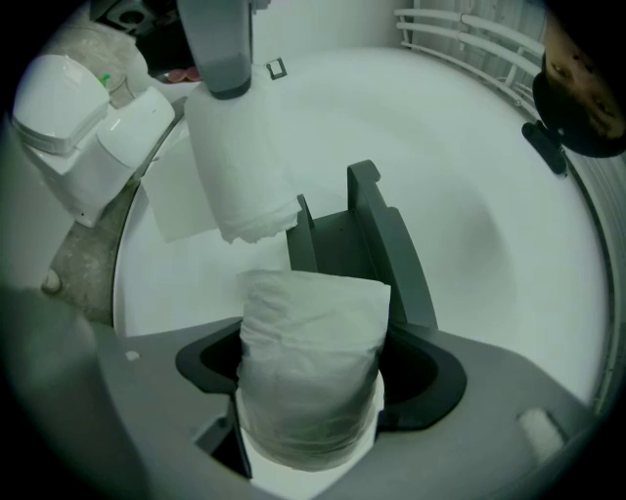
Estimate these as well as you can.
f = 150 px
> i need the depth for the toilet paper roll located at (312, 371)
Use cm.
5.1 cm.
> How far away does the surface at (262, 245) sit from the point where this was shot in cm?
21.5 cm.
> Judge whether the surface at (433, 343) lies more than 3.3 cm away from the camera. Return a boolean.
True
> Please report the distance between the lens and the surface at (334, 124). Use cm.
27.6 cm.
